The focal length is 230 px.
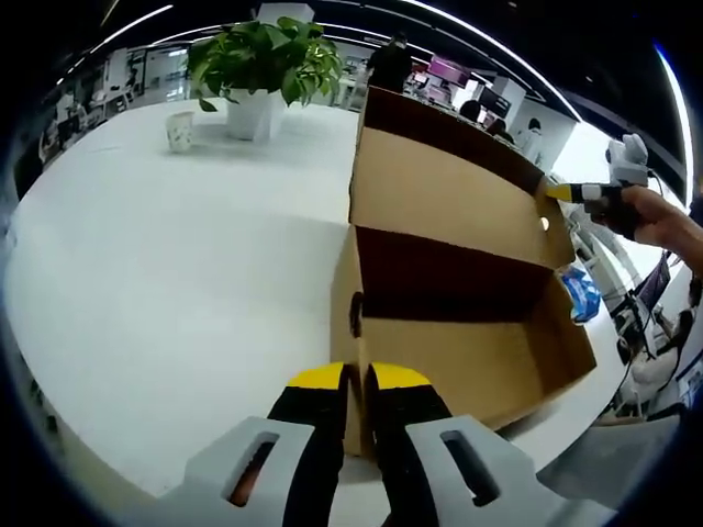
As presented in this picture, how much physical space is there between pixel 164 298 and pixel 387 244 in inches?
8.64

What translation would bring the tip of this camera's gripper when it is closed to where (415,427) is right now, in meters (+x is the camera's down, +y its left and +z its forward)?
(0.002, -0.020, -0.066)

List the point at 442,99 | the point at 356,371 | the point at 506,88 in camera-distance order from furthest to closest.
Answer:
the point at 506,88 → the point at 442,99 → the point at 356,371

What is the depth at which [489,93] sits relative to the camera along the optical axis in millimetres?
2531

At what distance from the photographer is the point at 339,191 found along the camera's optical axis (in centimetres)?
36.6

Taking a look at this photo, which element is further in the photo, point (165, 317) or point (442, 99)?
point (442, 99)

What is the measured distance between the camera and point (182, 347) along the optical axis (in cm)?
14.6

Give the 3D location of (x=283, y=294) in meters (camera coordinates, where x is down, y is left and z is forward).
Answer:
(0.033, 0.074, 0.215)

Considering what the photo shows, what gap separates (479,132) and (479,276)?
17.7cm

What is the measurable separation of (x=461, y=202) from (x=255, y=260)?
226mm

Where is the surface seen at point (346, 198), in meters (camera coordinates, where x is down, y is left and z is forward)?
(-0.100, 0.022, 0.358)

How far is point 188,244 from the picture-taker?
216mm

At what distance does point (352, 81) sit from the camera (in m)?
2.33

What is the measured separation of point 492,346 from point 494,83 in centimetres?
743.4

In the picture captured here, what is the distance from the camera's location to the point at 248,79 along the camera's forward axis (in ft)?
0.96

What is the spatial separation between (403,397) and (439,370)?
12.6cm

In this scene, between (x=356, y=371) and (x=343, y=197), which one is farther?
(x=343, y=197)

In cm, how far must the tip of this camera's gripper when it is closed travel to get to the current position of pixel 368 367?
1.9

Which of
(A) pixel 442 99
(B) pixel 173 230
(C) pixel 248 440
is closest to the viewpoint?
(C) pixel 248 440

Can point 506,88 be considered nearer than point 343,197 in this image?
No

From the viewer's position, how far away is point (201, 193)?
27.8 cm

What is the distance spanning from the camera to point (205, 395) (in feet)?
0.42

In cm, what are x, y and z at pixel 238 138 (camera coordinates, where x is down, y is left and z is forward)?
(-28.4, 28.2, 43.1)

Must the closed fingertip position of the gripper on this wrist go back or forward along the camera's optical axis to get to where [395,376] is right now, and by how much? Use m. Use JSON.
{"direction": "back", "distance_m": 0.031}

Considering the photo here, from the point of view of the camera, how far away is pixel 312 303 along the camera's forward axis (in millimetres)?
218

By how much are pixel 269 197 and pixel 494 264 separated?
0.30 m

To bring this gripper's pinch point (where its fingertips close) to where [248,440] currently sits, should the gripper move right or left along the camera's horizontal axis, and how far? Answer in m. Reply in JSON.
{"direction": "left", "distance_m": 0.031}
